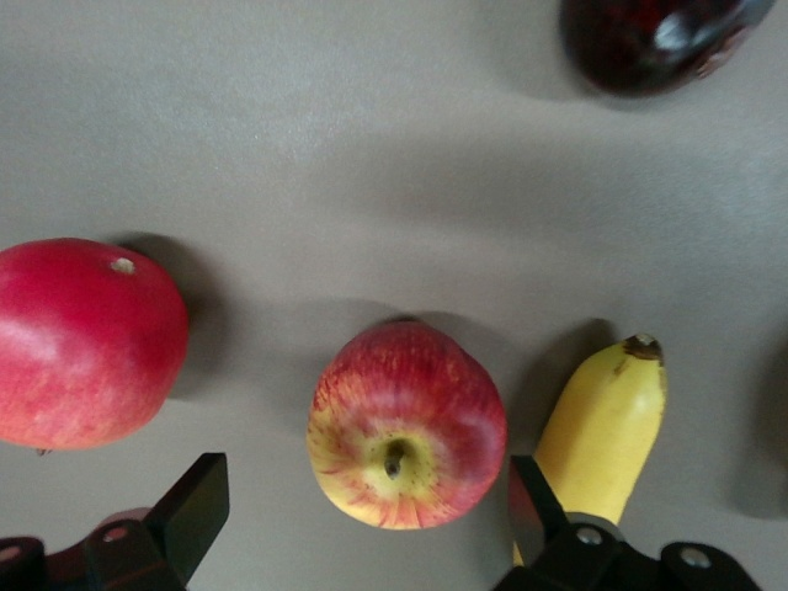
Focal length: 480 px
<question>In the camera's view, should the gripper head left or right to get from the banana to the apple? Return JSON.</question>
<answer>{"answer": "left"}</answer>
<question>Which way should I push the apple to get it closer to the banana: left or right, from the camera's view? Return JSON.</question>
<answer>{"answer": "right"}</answer>
